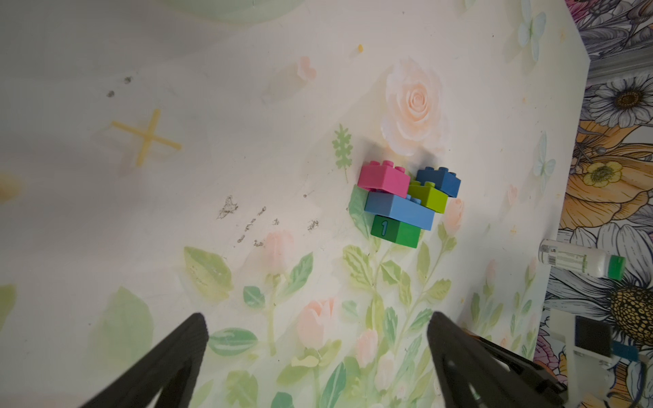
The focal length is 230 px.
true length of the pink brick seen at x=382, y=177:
4.3 cm
